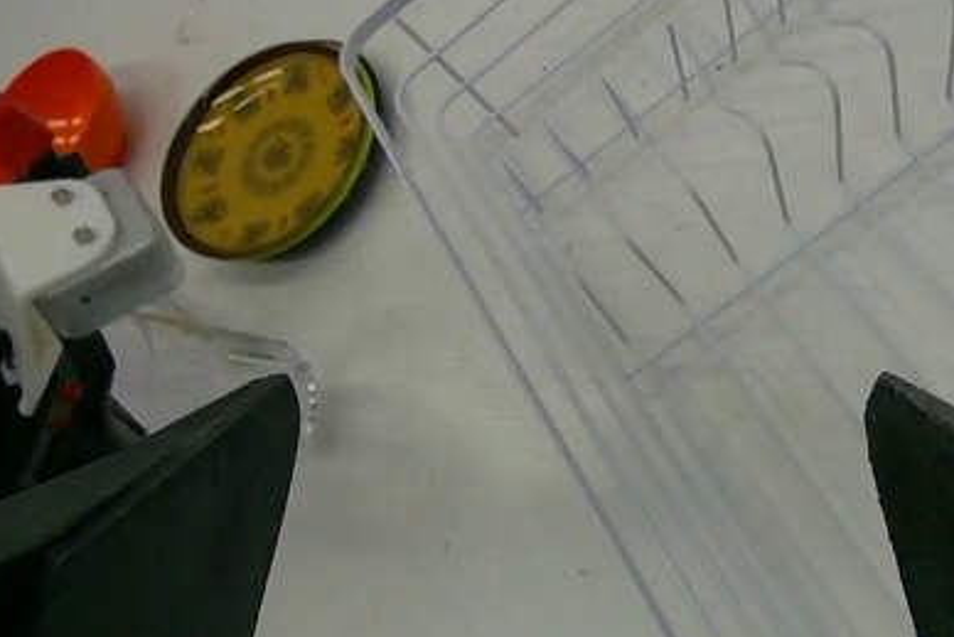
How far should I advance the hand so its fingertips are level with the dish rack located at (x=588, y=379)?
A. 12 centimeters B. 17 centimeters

B

